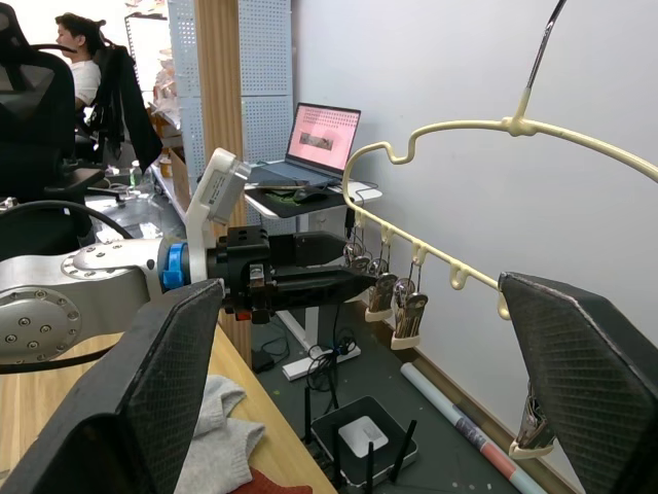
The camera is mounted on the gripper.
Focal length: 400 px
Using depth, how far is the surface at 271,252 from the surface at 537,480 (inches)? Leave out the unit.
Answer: 44.6
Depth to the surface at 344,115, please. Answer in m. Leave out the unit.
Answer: 1.349
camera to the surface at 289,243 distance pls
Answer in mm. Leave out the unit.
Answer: 307
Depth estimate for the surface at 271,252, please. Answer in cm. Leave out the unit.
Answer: 30.5
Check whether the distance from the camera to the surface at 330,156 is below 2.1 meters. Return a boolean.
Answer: true
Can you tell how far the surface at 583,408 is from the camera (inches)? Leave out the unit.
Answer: 2.9
